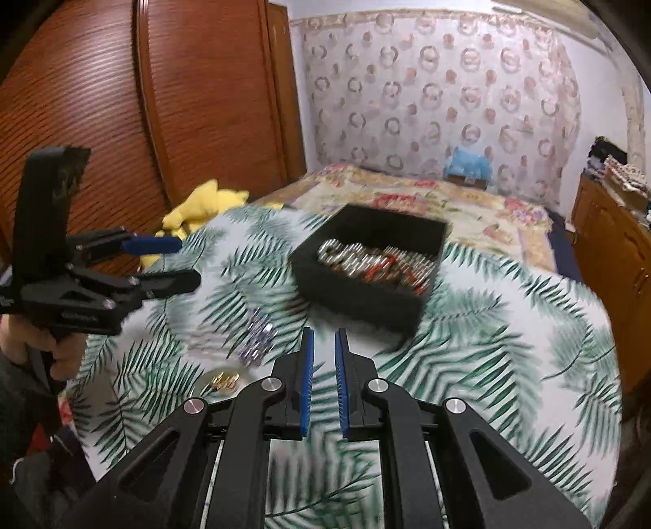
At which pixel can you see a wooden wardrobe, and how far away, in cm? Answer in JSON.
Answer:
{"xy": [142, 121], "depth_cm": 62.8}

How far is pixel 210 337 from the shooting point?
23.8cm

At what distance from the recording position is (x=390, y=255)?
27.2 cm

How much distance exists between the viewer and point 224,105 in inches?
34.93

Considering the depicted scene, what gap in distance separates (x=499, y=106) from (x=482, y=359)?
2002 mm

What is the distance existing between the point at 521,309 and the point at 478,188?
1.66m

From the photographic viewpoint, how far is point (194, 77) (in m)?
0.69

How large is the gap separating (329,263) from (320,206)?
0.87 metres

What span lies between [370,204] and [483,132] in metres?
1.28

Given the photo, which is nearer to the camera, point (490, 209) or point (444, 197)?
point (490, 209)

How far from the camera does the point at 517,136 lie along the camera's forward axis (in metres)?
1.22

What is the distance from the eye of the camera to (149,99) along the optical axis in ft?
1.90

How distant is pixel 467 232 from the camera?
85.1 centimetres

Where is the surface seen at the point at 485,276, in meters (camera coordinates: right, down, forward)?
(0.195, 0.002, 0.258)

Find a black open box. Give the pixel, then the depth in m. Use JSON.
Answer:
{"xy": [358, 293], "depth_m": 0.209}

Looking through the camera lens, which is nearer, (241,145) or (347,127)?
(241,145)

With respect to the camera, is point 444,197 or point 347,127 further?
point 347,127

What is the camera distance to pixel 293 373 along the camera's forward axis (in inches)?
3.52

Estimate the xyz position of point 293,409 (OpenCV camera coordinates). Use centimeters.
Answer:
(-1.0, 4.3, 7.1)
